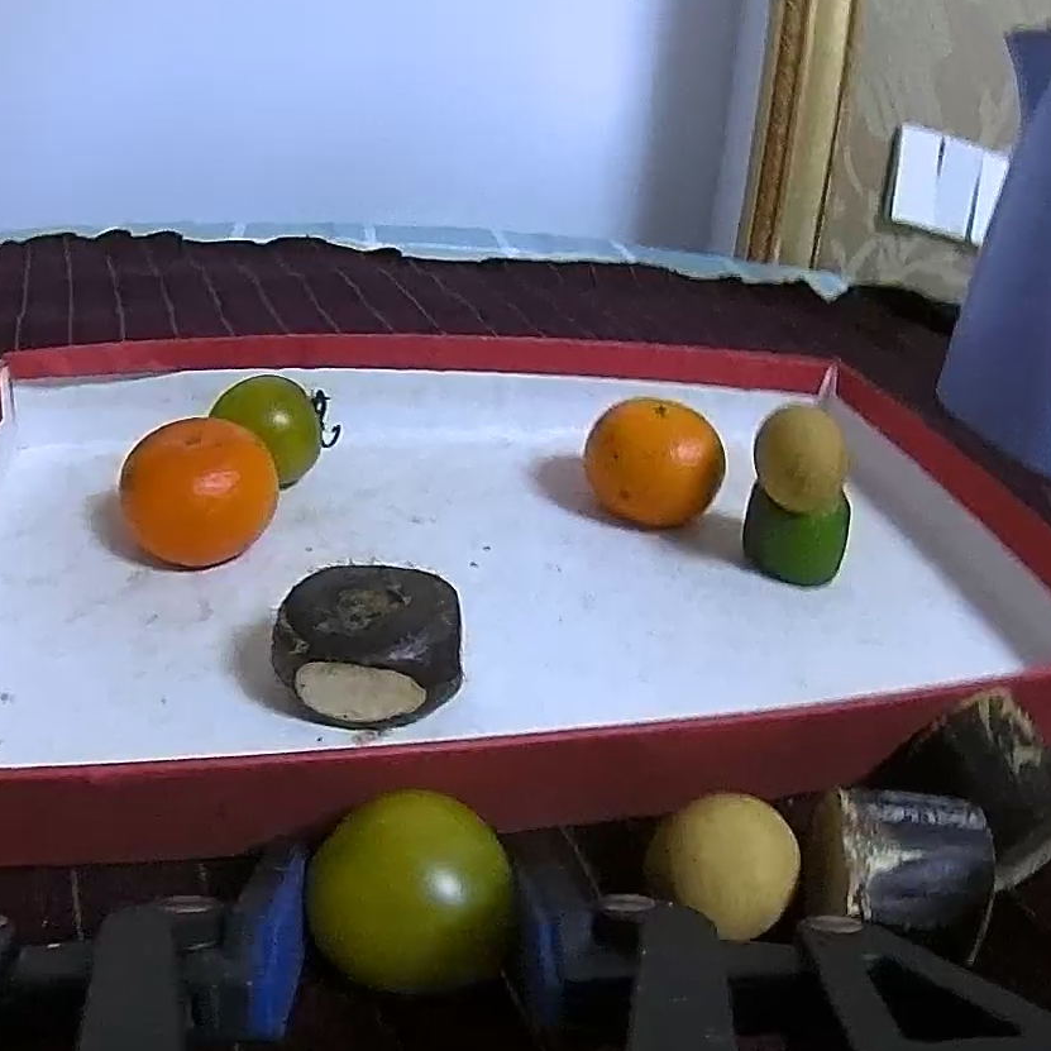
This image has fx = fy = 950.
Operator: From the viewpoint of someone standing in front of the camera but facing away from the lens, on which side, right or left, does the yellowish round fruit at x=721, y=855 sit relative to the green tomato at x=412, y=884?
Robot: Right.
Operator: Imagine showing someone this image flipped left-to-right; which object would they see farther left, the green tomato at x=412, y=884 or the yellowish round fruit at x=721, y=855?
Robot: The yellowish round fruit.
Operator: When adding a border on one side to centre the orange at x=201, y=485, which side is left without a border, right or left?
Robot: Right.
